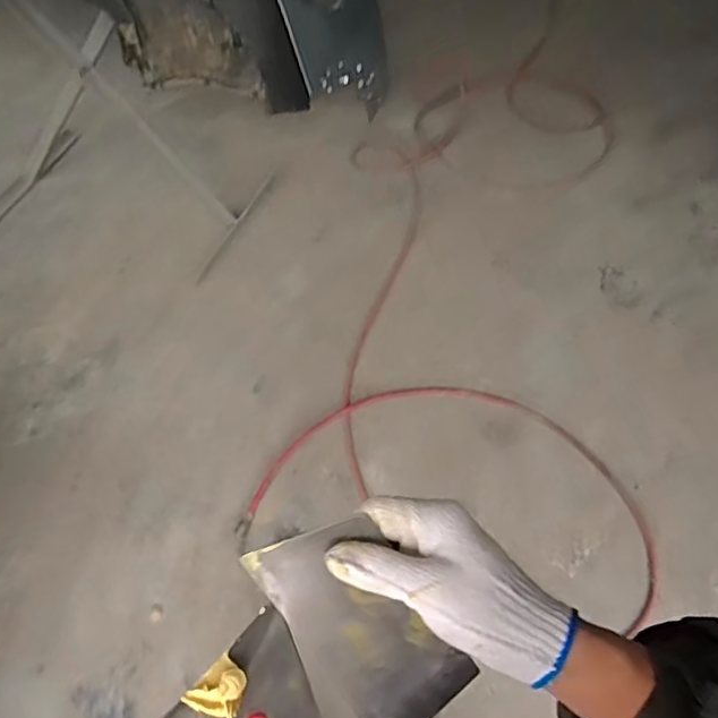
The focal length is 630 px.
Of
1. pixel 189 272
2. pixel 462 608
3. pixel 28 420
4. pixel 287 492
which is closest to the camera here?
pixel 462 608

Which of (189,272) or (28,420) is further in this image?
(189,272)

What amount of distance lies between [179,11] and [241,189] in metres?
1.315

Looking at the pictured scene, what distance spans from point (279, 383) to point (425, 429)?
451mm

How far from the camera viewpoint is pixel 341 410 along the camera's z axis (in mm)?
1712

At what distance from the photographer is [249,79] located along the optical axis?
1345mm

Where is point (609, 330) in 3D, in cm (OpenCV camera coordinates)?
(70.0, -7.9, 179.9)

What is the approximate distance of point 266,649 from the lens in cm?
34.5

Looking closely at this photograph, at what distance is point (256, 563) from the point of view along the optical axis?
0.346m

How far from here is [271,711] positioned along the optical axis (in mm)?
335

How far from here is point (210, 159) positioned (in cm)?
259.2

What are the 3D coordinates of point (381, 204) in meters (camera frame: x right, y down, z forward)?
(0.074, -0.532, 2.218)

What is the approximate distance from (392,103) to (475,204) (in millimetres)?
482

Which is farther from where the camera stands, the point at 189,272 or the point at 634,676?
the point at 189,272

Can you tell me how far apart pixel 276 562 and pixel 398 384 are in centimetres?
151.7

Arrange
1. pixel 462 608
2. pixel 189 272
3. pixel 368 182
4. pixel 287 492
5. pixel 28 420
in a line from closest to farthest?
pixel 462 608
pixel 287 492
pixel 28 420
pixel 189 272
pixel 368 182

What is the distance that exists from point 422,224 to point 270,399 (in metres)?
0.835

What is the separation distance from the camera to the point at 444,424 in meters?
1.650

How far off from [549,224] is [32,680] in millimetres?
1973

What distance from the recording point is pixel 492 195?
2.258m

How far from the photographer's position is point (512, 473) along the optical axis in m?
1.595

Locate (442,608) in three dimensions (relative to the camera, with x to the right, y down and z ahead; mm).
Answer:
(44, 132, 328)

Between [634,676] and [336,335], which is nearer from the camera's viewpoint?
[634,676]
